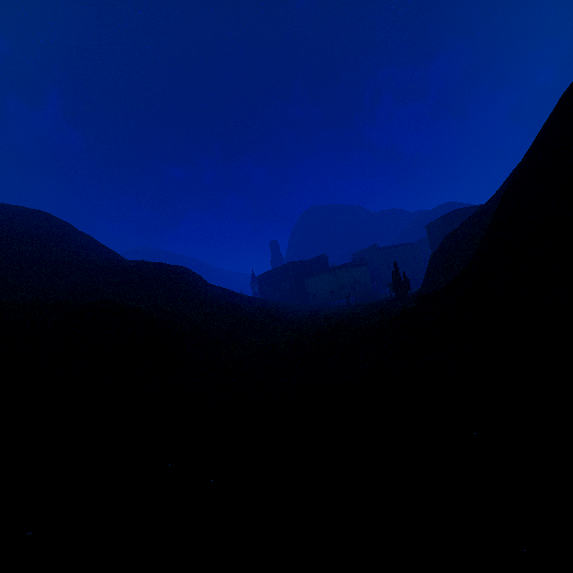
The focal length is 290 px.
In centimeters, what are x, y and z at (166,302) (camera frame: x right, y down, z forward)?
(-1033, 138, 2543)

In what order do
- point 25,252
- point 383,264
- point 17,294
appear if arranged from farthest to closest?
point 383,264
point 25,252
point 17,294

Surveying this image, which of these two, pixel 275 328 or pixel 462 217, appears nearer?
pixel 275 328

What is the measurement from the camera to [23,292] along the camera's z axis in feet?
67.5

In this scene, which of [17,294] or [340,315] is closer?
[17,294]

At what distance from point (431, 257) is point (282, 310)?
69.9 ft

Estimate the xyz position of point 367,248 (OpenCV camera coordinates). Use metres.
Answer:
(21.77, -10.03, 79.05)

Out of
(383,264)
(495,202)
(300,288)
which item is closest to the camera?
(495,202)

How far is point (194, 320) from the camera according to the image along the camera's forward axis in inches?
788

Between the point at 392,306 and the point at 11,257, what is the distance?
33.7 m

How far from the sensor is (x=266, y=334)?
851 inches

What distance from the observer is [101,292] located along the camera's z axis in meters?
24.2

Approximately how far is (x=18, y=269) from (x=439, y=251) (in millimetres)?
35881

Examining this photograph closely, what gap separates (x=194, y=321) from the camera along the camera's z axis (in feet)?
64.3

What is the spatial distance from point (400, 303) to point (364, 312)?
3355 mm

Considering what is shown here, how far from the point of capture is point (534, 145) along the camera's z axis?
28.9ft

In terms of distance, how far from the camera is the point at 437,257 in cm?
2694

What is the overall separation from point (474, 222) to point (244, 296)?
3372cm

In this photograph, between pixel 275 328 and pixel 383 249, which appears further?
pixel 383 249

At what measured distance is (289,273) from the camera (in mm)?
67639

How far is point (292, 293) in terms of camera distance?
2670 inches

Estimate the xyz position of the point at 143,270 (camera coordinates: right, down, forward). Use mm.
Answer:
(-15013, -1621, 30966)

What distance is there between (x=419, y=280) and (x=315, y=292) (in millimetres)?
31107
